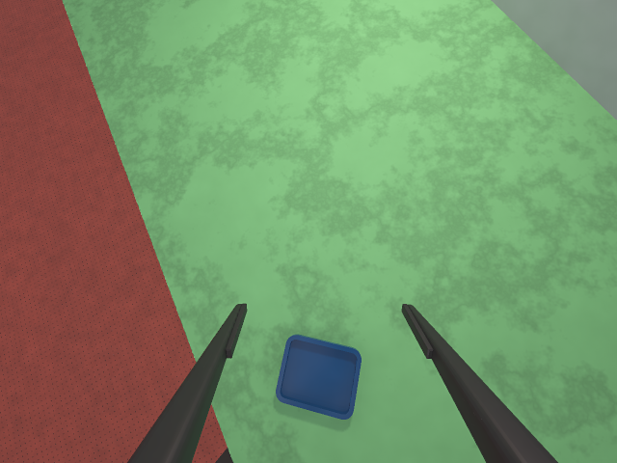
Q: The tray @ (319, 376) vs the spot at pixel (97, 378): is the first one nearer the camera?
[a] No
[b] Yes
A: b
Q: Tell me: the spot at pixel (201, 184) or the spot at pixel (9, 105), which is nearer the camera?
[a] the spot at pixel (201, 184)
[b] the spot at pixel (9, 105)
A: a
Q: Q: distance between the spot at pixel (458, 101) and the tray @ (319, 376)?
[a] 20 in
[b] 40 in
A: a
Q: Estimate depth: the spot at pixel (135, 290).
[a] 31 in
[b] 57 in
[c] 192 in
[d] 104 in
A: b
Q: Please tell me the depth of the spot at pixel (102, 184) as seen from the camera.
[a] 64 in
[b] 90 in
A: a
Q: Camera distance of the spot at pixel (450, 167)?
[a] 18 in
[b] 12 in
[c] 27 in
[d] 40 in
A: a
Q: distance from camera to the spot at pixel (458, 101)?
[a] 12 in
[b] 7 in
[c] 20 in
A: c
